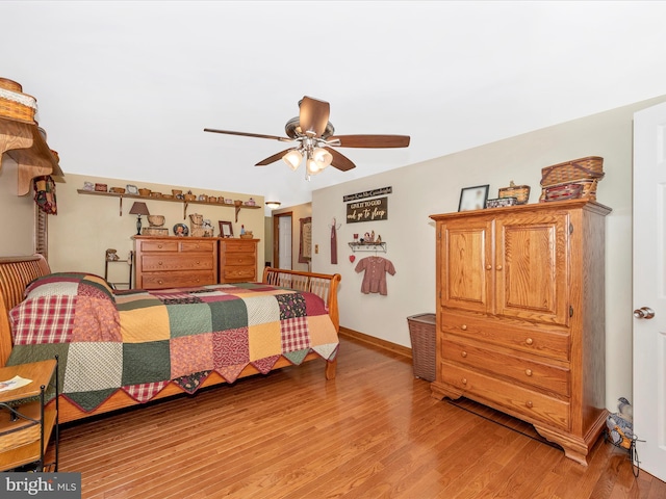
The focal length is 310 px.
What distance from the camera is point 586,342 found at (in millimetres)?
1967

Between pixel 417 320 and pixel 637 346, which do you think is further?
pixel 417 320

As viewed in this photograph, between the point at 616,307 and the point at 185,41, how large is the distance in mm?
3393

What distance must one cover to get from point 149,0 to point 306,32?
771 mm

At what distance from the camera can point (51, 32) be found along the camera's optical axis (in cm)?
177

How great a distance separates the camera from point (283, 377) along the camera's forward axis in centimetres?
311

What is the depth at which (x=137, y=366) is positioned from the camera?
212 cm

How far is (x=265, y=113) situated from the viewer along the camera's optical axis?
269 centimetres

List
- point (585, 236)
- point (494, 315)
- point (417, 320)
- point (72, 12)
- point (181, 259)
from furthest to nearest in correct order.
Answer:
point (181, 259) → point (417, 320) → point (494, 315) → point (585, 236) → point (72, 12)

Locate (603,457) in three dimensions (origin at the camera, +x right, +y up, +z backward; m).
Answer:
(1.68, -1.30, -1.92)

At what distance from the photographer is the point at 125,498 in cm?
155

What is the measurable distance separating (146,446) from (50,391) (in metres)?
0.65

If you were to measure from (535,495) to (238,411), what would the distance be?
1.99 meters

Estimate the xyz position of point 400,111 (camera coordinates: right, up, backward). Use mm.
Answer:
(569, 1169, -2607)

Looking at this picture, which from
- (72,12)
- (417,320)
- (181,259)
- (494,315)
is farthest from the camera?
(181,259)

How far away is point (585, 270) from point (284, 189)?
461 cm

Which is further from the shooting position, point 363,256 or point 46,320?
point 363,256

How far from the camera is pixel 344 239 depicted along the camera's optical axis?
4734mm

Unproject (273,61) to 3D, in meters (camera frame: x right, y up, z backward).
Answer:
(-0.38, 1.20, -1.97)

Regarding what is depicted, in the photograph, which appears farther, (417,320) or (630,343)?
(417,320)

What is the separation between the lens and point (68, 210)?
4023mm

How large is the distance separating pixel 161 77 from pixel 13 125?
0.93 meters

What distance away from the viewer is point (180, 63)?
6.66ft
